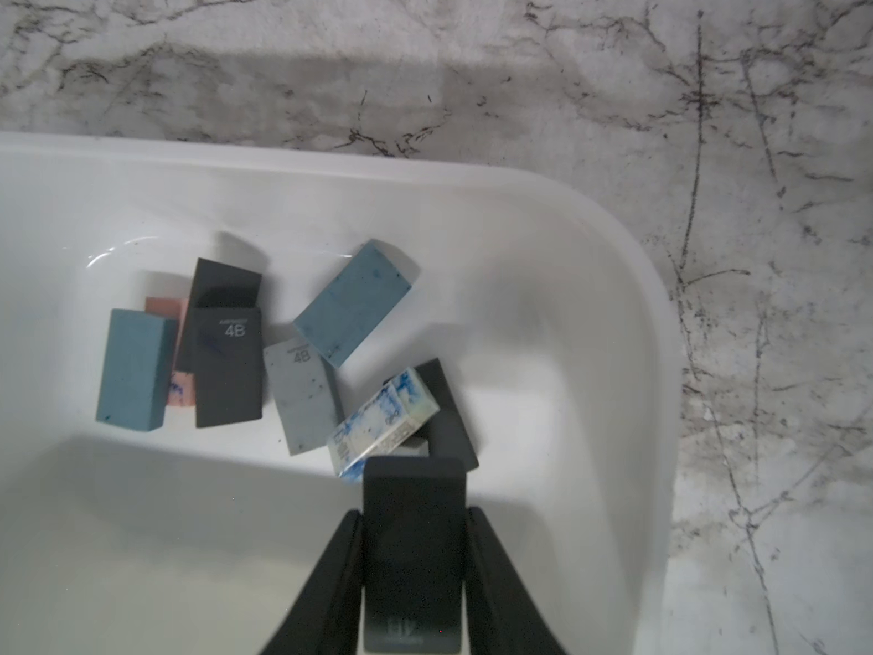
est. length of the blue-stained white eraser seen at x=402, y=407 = 4.6 cm
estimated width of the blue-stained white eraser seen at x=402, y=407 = 2.0 cm
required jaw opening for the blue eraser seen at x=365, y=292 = 2.4 cm
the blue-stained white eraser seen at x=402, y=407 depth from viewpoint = 13.8 cm
